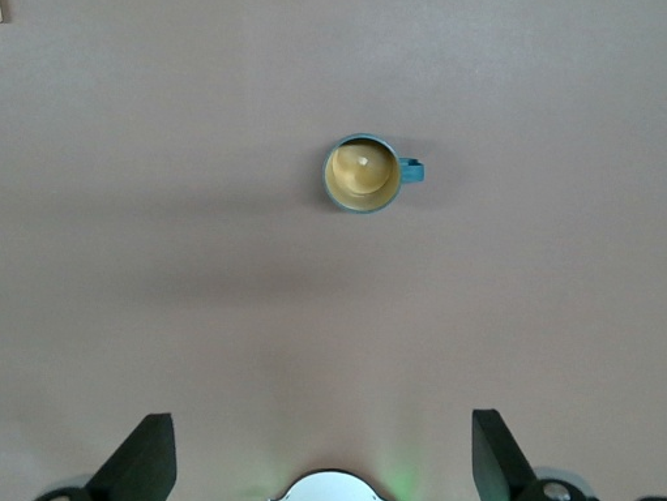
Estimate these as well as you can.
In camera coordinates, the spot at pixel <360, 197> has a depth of 60.4 centimeters.
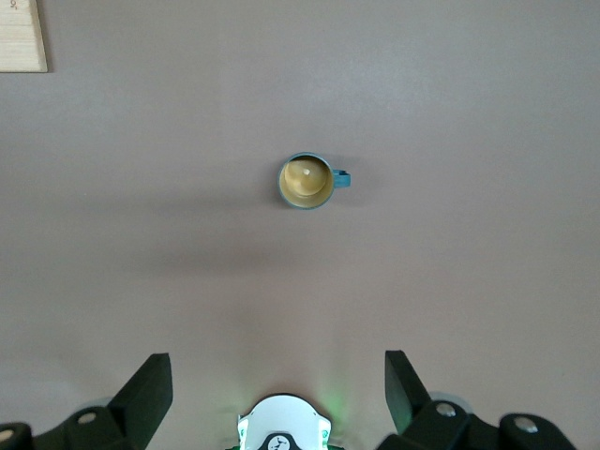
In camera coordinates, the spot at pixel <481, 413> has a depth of 72.3 centimeters.
